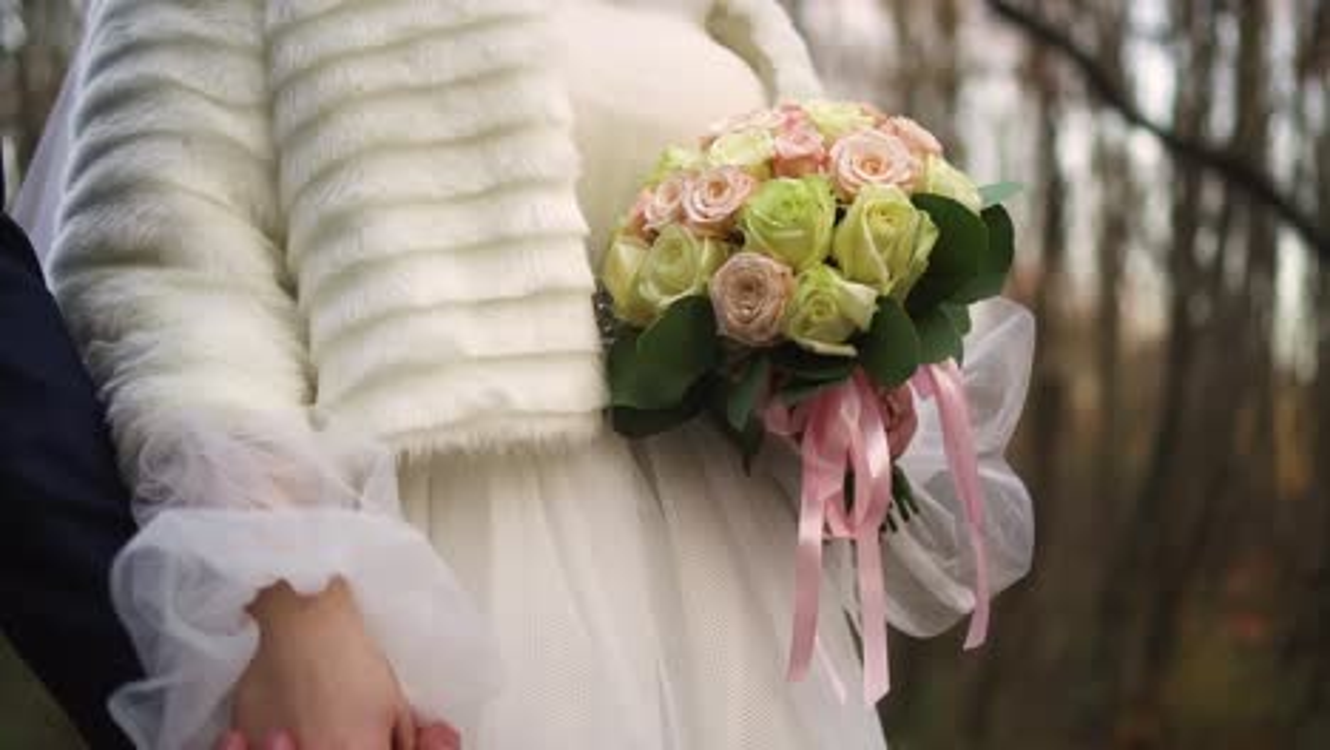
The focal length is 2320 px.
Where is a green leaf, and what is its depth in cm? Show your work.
Location: (947, 251)
Edges: (933, 305), (961, 205)
Size in the image = √((961 - 933)² + (305 - 205)²) = 104 px
Real size ≈ 5.7 cm
Depth = focal length · real size / size in the image = 2320 · 5.7 / 104 = 127.2 cm
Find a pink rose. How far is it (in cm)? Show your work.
Location: (871, 163)
Edges: (831, 166), (916, 160)
Size in the image = √((916 - 831)² + (166 - 160)²) = 85 px
Real size ≈ 4.7 cm
Depth = focal length · real size / size in the image = 2320 · 4.7 / 85 = 128.3 cm
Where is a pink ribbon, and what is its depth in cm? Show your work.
Location: (831, 518)
Edges: (865, 700), (868, 379)
Size in the image = √((868 - 865)² + (700 - 379)²) = 321 px
Real size ≈ 17.5 cm
Depth = focal length · real size / size in the image = 2320 · 17.5 / 321 = 126.5 cm
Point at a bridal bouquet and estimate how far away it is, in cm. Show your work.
Location: (811, 313)
Edges: (765, 115), (885, 688)
Size in the image = √((885 - 765)² + (688 - 115)²) = 585 px
Real size ≈ 31.9 cm
Depth = focal length · real size / size in the image = 2320 · 31.9 / 585 = 126.5 cm
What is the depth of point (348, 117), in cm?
122.5
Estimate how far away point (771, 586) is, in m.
1.305
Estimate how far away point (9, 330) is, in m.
1.138
